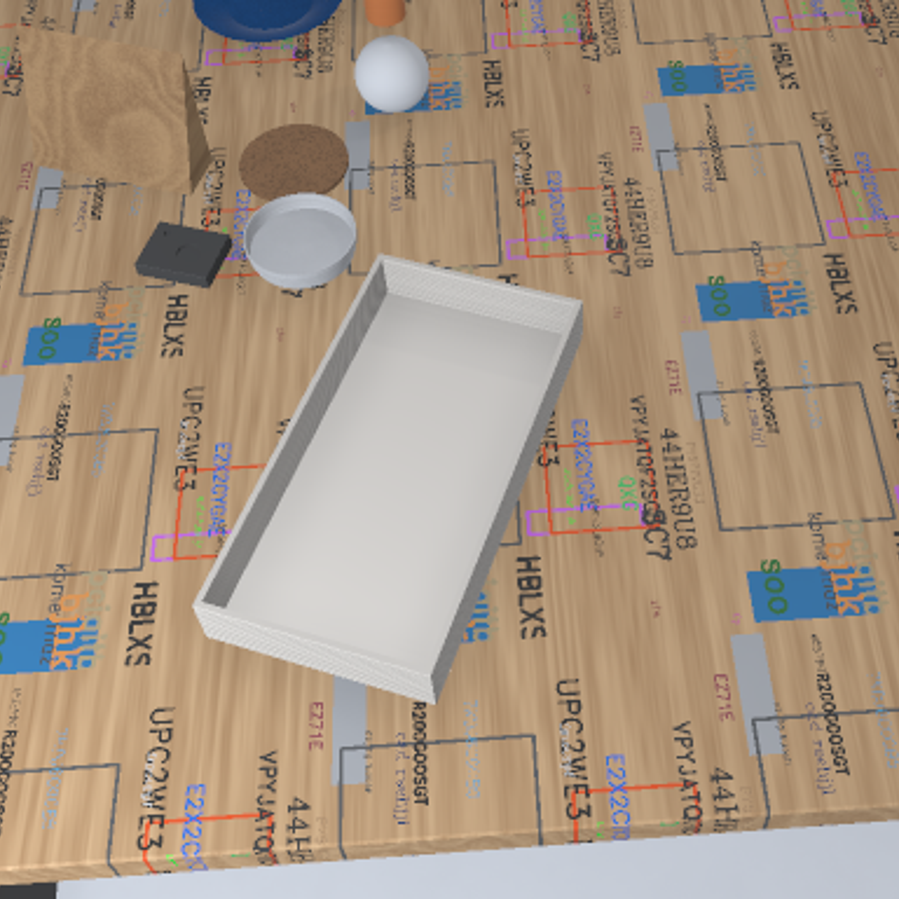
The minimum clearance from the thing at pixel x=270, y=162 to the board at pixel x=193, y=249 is 57 mm.
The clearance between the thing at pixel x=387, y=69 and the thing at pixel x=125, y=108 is 140 mm.
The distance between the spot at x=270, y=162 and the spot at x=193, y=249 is 119 mm.
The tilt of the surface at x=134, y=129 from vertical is 21°.
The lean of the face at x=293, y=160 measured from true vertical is 90°.
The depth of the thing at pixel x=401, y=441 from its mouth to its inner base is 39 mm.
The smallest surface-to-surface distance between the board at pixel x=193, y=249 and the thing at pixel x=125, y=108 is 45 mm.
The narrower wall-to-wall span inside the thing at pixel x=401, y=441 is 158 mm.
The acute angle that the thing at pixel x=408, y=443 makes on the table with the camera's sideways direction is 70°.
